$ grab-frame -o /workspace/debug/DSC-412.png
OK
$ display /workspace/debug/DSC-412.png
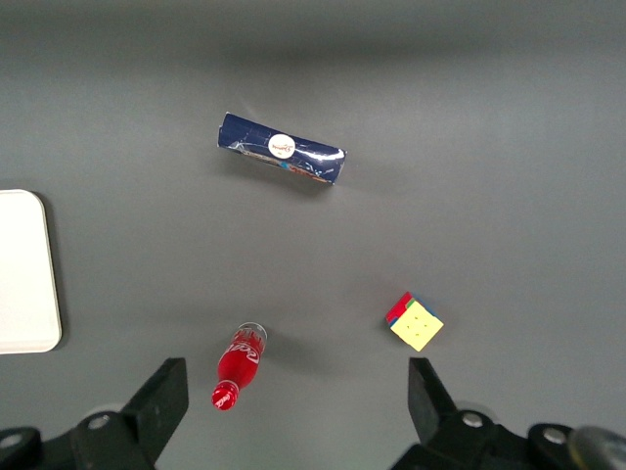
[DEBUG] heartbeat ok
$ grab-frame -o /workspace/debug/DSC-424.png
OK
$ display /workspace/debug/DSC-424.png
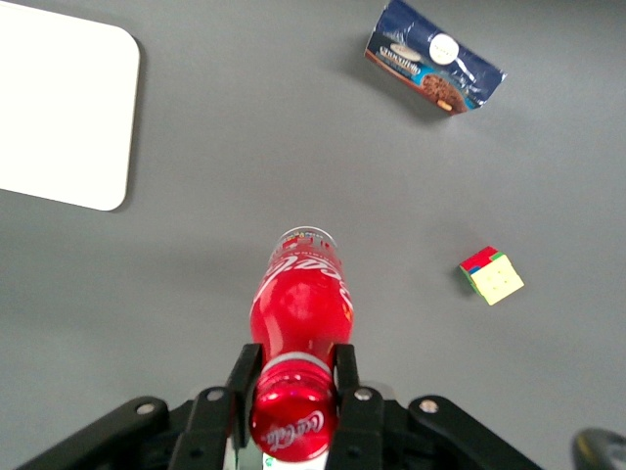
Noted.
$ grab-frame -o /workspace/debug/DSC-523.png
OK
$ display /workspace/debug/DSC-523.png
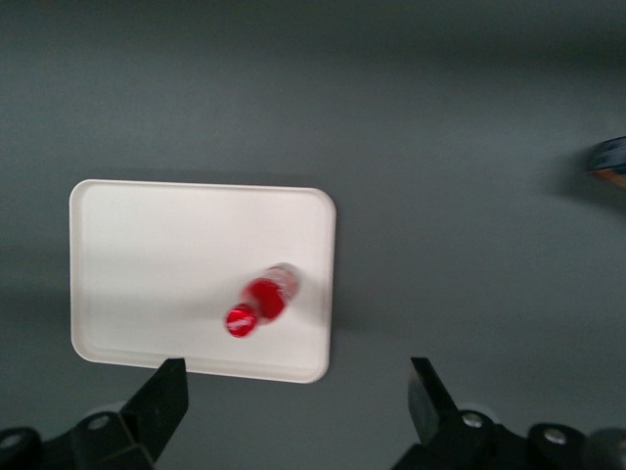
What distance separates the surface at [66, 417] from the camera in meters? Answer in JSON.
{"estimate_m": 0.561}
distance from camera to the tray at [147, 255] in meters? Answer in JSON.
{"estimate_m": 0.526}
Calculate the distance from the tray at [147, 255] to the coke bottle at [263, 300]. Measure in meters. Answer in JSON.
{"estimate_m": 0.243}
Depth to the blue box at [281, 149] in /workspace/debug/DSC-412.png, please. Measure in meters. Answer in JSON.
{"estimate_m": 0.459}
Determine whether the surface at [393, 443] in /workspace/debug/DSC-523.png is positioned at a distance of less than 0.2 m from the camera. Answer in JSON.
{"estimate": false}
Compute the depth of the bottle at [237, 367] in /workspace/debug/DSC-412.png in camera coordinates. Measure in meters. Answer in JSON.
{"estimate_m": 0.487}
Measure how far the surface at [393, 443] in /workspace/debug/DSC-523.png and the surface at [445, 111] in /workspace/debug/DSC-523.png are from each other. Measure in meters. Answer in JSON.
{"estimate_m": 0.450}
